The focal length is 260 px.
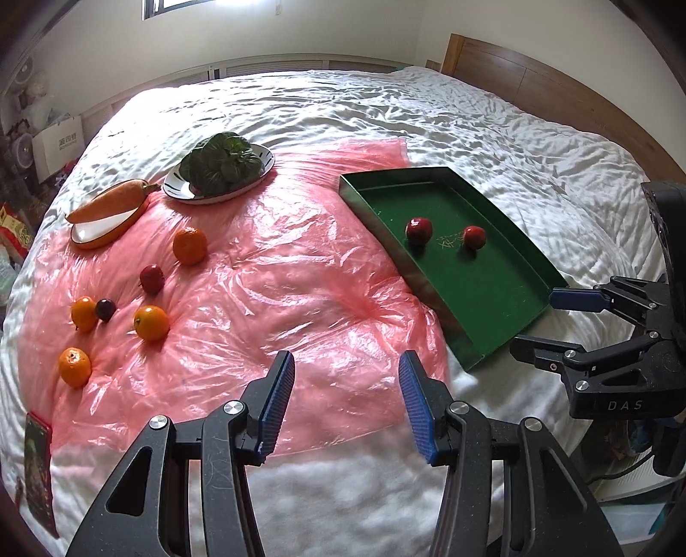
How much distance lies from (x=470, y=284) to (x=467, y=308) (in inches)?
1.50

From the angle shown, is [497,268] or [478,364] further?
[497,268]

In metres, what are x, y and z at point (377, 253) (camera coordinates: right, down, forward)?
(0.036, -0.040, 0.292)

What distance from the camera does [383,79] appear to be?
3.509ft

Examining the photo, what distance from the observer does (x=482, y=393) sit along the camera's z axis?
0.685 feet

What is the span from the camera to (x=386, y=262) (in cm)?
28.6

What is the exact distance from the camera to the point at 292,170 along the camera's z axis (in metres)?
0.388

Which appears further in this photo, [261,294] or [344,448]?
[261,294]

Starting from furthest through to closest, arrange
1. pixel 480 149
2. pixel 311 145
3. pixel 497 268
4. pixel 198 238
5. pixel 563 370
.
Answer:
pixel 480 149 > pixel 311 145 > pixel 497 268 > pixel 198 238 > pixel 563 370

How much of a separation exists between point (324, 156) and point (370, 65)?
191.6 centimetres

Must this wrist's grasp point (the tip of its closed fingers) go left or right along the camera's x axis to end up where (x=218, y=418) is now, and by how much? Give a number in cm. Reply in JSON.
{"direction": "left", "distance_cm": 3.9}

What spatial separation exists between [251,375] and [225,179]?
0.273m

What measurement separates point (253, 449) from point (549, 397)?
0.964ft

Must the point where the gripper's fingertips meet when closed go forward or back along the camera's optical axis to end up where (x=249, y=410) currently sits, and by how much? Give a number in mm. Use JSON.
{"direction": "back", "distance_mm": 54}

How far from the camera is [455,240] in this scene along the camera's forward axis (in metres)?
0.337

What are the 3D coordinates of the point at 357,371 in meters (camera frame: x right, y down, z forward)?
(0.010, 0.065, 0.200)

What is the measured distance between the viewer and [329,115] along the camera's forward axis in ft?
1.767

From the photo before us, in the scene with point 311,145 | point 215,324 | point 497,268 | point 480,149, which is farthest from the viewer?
point 480,149

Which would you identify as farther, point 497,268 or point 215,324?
point 497,268

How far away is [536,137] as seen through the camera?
699 mm

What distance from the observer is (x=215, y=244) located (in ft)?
0.937

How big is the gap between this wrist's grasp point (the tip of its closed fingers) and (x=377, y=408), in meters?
0.077

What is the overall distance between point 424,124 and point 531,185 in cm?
33.9

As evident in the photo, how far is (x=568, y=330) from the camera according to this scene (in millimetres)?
259

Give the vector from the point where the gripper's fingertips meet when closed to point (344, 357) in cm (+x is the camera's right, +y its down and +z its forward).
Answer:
(0.0, 2.1, 8.0)

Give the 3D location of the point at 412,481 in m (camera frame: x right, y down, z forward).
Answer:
(0.053, 0.151, 0.161)

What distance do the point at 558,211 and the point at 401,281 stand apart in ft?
1.701
